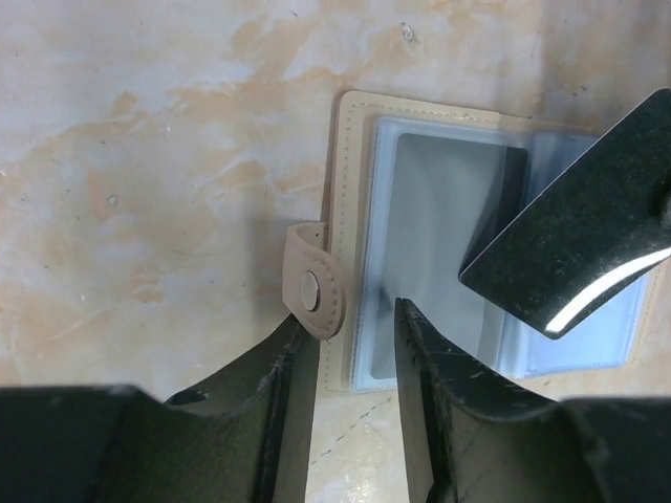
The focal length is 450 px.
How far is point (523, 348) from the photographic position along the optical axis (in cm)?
17.8

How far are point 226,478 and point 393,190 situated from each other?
113 mm

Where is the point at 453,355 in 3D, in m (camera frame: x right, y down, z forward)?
(0.025, 0.022, 0.094)

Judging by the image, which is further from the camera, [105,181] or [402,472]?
[402,472]

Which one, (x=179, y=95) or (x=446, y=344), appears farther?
(x=179, y=95)

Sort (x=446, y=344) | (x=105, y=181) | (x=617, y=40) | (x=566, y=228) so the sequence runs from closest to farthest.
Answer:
(x=446, y=344), (x=105, y=181), (x=566, y=228), (x=617, y=40)

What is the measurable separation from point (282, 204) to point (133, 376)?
0.228ft

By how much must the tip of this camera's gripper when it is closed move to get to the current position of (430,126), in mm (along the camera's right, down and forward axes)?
(26, -62, 3)

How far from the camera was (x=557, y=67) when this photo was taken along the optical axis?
16.4cm

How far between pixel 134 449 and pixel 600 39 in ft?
0.659

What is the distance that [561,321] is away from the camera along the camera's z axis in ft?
0.527

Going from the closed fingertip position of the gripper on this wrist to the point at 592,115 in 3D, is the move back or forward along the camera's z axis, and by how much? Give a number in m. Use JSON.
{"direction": "forward", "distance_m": 0.025}

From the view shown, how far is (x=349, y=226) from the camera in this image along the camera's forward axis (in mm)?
151

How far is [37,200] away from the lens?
12.2 centimetres

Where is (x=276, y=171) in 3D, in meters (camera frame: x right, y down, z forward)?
(-0.018, -0.025, 0.140)

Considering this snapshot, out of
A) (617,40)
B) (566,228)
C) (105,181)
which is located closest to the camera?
(105,181)

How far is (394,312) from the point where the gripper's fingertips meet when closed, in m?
0.019

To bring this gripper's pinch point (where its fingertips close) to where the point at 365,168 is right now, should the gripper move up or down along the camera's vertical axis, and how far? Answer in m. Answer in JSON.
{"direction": "up", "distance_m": 0.047}

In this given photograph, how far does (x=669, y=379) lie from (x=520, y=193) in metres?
0.150

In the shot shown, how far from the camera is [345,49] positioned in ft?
0.453

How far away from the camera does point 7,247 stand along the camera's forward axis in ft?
0.402

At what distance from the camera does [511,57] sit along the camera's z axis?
0.514 feet

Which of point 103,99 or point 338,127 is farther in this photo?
point 338,127

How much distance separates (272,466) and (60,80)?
10.9 centimetres

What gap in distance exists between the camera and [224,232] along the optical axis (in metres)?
0.139

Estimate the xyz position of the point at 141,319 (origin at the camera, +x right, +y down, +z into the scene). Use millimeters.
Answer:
(-58, 20, 137)

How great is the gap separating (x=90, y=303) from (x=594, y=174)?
0.157m
